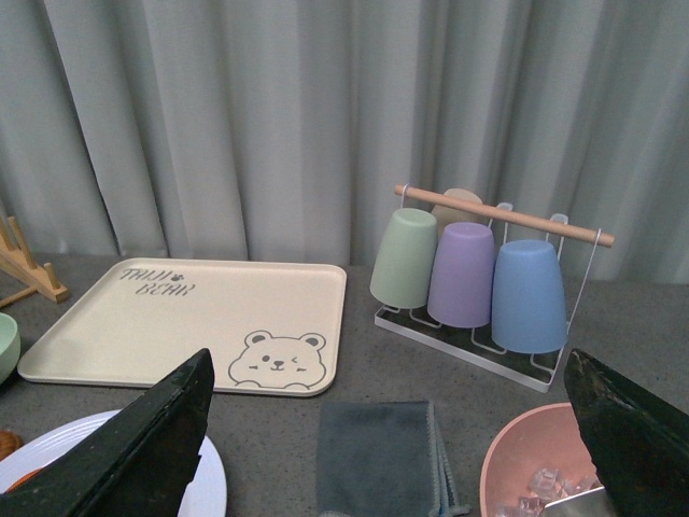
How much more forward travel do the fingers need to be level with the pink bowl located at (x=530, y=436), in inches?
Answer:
about 6.0 inches
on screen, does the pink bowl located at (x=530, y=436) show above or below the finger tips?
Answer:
below
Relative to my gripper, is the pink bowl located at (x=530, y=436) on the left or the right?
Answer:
right
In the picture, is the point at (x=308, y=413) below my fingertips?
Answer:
yes
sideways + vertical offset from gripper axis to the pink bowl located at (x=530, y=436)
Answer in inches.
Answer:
right: 5.6 inches, then down: 8.8 inches
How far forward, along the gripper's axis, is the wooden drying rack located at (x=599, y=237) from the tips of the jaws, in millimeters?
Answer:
about 314 millimeters
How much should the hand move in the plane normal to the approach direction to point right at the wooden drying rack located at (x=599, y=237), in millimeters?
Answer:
right: 250 millimeters, then down: 124 millimeters
